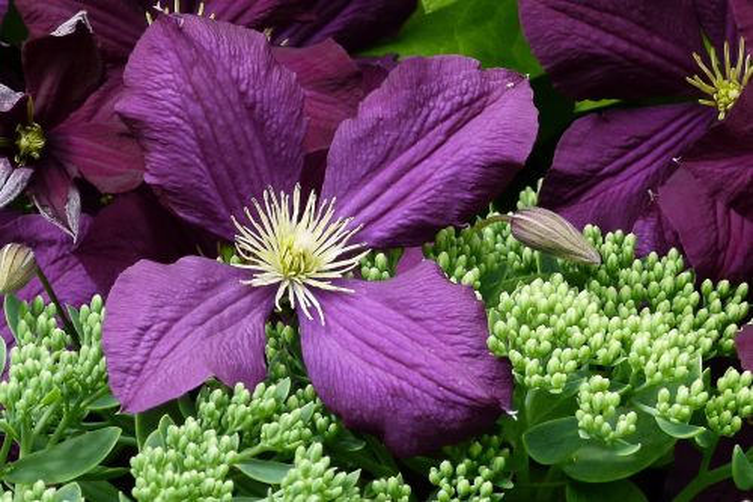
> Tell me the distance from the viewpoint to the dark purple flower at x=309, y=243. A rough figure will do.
~541 mm
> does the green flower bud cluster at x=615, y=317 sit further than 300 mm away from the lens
yes
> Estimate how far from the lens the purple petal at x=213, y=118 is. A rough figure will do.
~534 mm
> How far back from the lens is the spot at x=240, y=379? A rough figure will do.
~495 mm
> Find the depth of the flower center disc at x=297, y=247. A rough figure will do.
~540 mm
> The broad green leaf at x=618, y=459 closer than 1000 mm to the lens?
yes
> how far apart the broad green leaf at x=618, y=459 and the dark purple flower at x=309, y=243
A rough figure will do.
~98 mm
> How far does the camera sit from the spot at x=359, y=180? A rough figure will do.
~543 mm
